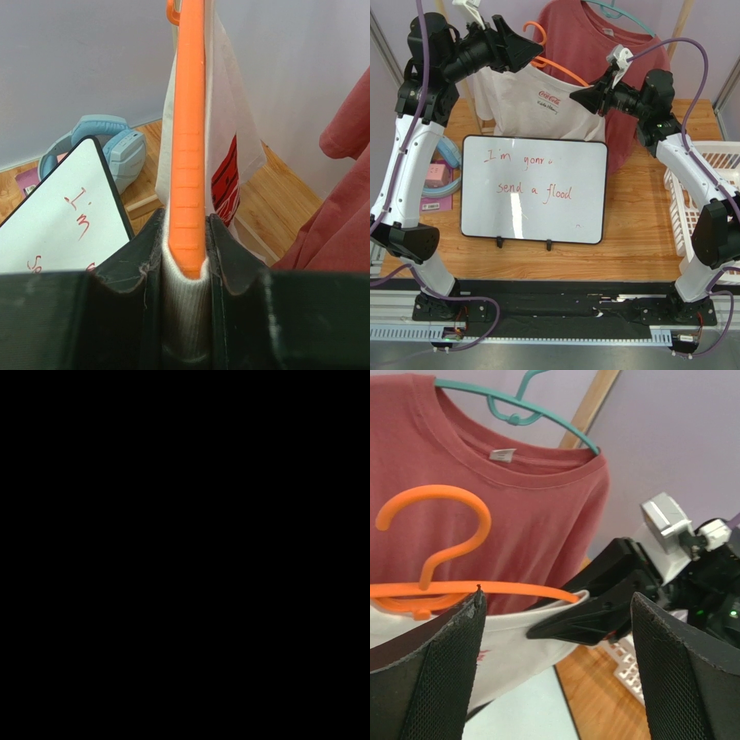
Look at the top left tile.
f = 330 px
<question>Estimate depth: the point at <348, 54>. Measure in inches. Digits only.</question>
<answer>18</answer>
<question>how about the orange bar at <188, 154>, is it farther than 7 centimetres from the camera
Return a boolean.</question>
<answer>true</answer>
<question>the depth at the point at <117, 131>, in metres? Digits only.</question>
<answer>0.66</answer>
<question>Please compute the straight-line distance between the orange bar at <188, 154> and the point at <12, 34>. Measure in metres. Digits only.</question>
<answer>0.67</answer>
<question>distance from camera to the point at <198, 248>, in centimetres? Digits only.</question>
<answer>9</answer>
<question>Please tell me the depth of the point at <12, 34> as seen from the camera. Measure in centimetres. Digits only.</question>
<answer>62</answer>
